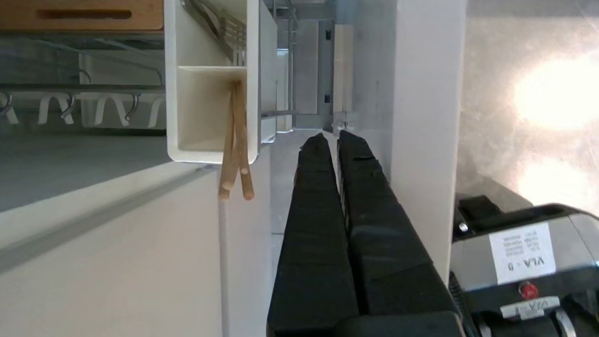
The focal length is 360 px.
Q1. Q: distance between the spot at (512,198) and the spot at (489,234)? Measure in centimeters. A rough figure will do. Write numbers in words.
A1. twenty-six centimetres

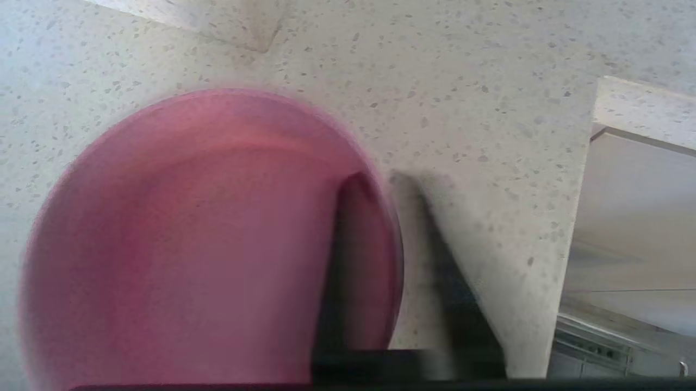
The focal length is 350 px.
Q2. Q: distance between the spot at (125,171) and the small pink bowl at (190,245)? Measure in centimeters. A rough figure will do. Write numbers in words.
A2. four centimetres

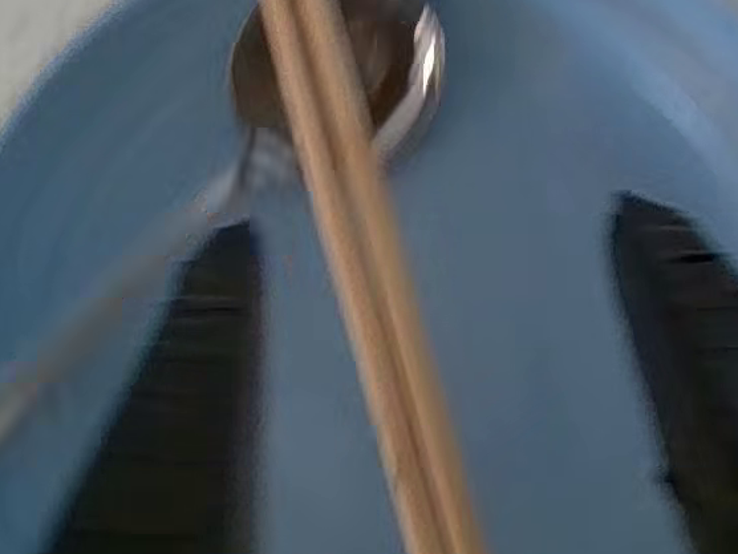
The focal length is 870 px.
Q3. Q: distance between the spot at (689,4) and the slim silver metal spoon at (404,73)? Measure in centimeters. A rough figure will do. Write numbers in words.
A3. seven centimetres

